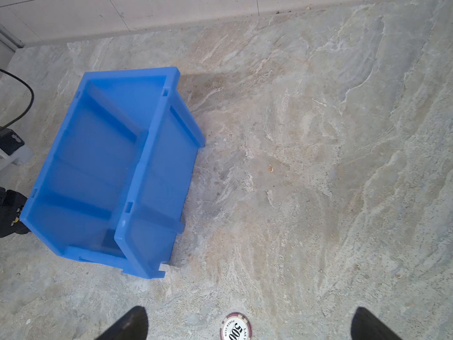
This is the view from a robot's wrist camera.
Regardless of apparent size in the photo, which is smaller, the poker chip or the bin at (x=102, y=211)?
(A) the poker chip
(B) the bin

(A) the poker chip

Imagine someone sliding the poker chip over to the bin at (x=102, y=211). Right or left, in the image?
(A) left
(B) right

(A) left

For the poker chip to reach the bin at (x=102, y=211), which vertical direction in the image does it need to move?
(A) down
(B) up

(B) up

